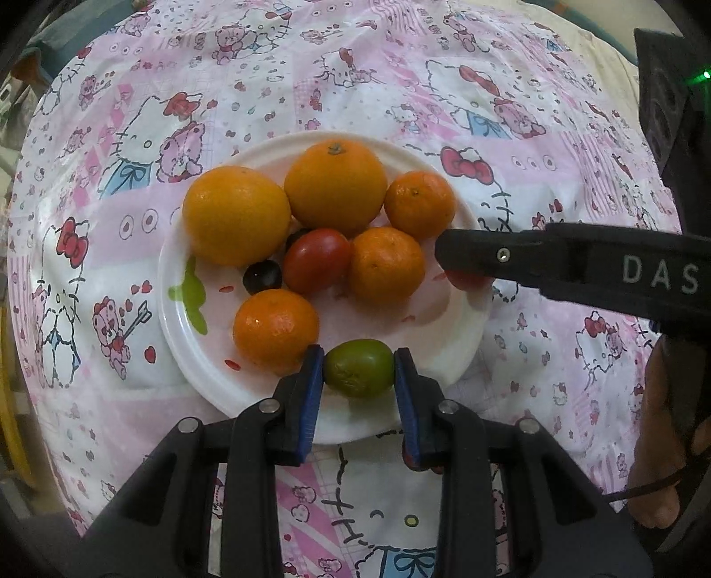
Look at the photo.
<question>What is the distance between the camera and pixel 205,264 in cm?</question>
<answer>About 15.2 cm</answer>
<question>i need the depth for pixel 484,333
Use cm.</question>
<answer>About 15.6 cm</answer>
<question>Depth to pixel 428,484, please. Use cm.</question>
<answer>About 13.2 cm</answer>
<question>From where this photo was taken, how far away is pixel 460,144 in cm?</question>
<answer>About 19.8 cm</answer>
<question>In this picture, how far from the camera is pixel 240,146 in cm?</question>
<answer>About 17.8 cm</answer>
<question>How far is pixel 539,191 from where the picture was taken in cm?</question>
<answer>About 18.8 cm</answer>
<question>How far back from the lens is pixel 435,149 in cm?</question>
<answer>About 19.5 cm</answer>
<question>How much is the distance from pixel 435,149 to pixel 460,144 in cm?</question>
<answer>About 2.6 cm</answer>
